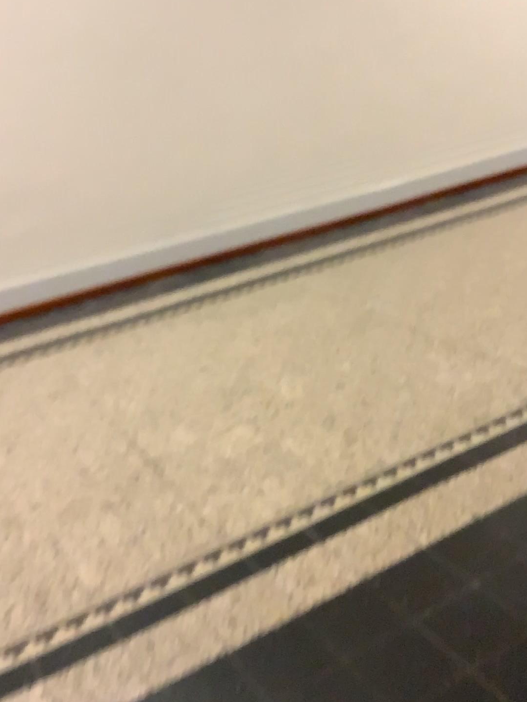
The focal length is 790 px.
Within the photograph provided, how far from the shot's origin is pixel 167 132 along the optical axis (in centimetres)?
489

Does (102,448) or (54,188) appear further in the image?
(54,188)

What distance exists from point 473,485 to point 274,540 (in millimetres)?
629

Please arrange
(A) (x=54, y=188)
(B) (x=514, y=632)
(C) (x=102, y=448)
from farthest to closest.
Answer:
(A) (x=54, y=188) > (C) (x=102, y=448) > (B) (x=514, y=632)

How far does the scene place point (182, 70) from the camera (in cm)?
482

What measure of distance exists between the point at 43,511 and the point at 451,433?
54.3 inches

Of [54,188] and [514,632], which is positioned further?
[54,188]

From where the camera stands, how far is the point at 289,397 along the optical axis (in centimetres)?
317

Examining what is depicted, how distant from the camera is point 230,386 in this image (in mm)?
3354

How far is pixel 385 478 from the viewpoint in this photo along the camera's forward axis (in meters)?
2.60

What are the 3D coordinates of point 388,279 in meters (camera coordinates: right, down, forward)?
(0.71, -0.41, 4.49)

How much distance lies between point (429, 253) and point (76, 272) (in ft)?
6.95

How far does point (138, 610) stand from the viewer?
2.11 meters

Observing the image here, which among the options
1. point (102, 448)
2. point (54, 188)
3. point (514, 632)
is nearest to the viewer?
point (514, 632)

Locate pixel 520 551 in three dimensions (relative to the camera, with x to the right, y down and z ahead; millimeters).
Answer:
(673, 524, 2076)

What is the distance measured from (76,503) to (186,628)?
82 cm

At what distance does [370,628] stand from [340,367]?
1.56 m

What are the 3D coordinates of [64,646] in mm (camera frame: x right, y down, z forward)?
(-504, 753, 2067)

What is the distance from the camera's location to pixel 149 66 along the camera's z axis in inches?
185

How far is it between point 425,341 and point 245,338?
900 millimetres

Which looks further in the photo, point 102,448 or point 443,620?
point 102,448

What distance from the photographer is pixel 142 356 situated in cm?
388

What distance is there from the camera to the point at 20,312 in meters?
4.67
